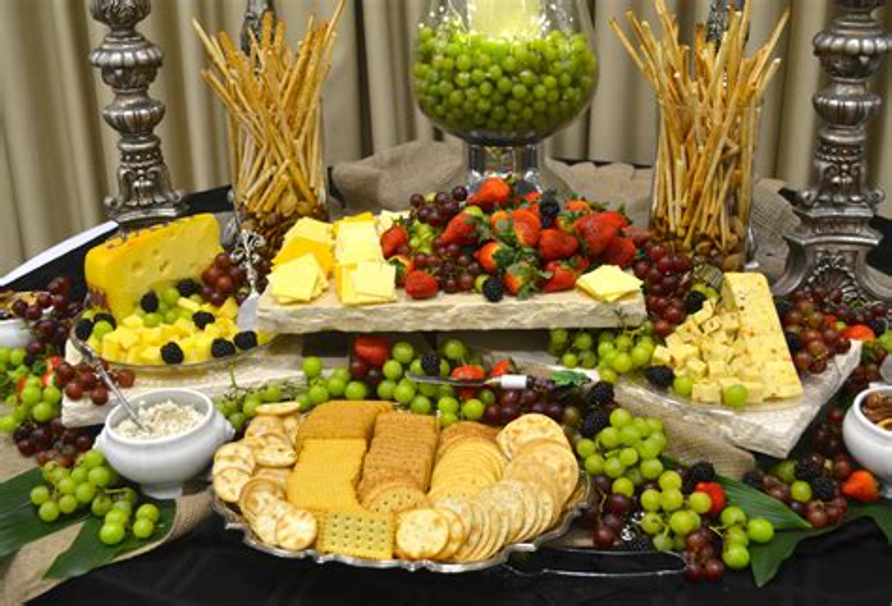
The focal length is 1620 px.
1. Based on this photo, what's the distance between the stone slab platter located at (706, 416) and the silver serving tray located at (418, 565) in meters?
0.39
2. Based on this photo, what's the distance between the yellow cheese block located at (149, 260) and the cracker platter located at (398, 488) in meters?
0.51
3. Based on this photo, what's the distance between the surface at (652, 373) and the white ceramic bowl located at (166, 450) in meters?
0.52
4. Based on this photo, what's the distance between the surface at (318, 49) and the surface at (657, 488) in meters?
0.77
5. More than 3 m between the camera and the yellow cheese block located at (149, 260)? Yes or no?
No
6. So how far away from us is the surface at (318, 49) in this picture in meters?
2.07
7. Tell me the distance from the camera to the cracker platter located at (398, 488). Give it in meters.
1.58
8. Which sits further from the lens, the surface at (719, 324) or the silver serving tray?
surface at (719, 324)
